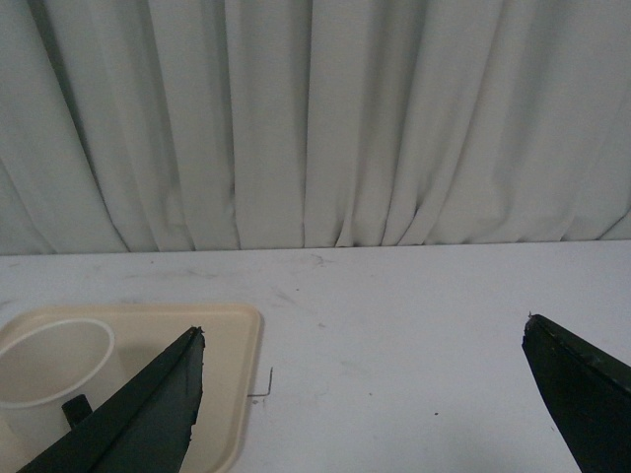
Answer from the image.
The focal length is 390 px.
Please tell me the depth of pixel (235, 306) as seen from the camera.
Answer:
49.0 cm.
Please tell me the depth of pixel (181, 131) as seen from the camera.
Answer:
48.3 cm.
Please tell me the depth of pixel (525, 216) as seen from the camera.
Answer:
59.2 cm.
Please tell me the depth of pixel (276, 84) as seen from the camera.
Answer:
46.2 cm.
